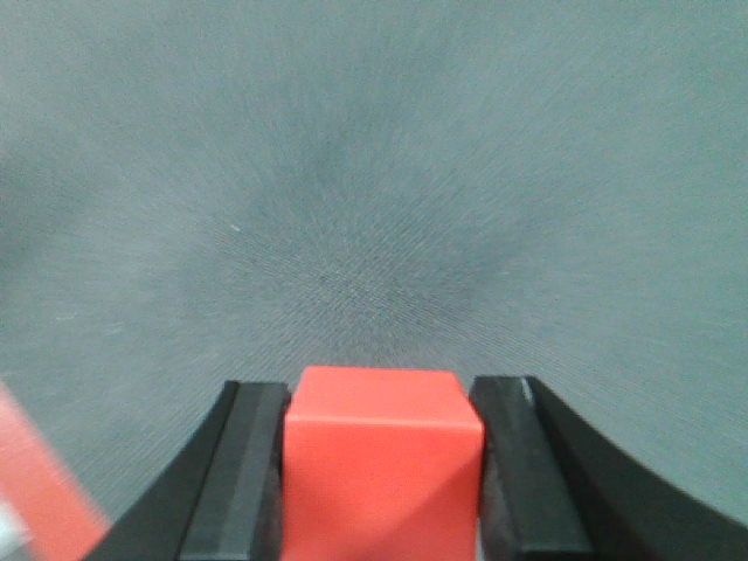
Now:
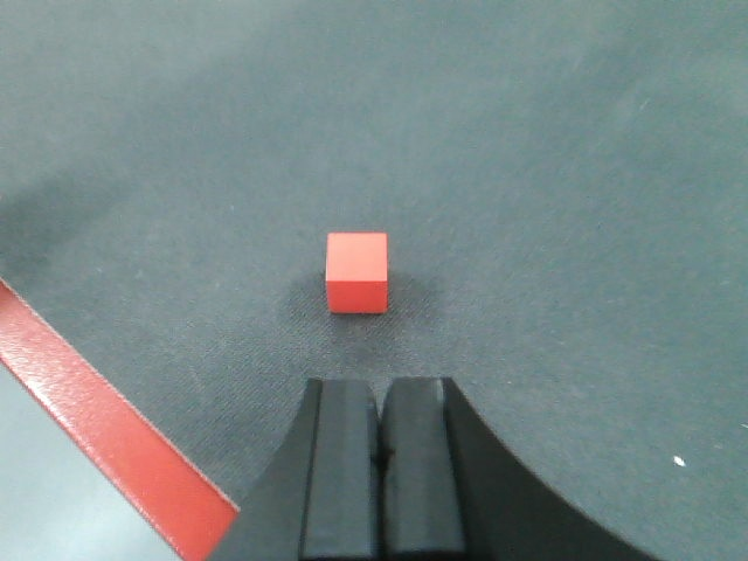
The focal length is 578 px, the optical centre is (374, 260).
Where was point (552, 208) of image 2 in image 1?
[714, 271]
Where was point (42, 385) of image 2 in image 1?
out of view
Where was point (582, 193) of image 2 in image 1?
out of view
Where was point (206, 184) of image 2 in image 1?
[206, 177]
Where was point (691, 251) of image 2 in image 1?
out of view
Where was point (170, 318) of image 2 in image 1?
[157, 409]
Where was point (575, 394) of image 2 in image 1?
out of view
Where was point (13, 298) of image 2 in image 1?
out of view
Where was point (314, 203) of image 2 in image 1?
[359, 229]
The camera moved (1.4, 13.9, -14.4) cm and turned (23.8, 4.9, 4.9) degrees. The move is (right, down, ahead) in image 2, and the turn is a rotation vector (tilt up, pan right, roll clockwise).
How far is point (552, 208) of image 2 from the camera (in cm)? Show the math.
In image 1: (714, 271)
Lens distortion: small
Corrected for the turn = (714, 271) rotated by (-23.8, -4.9, -4.9) degrees = (686, 491)
Shift in y = 491 - 208 = 283 px
Pixels from centre = 491 - 260 = 231 px
Depth = (focal length * move down - pixels from centre * move ahead) / shift = (578 * 13.9 - 231 * (-14.4)) / 283 = (8034.2 - (-3326.4)) / 283 = 11360.6 / 283 = 40.1 cm
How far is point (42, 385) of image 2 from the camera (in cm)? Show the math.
In image 1: out of view, so can't triangulate
Depth ≈ 32.0 cm
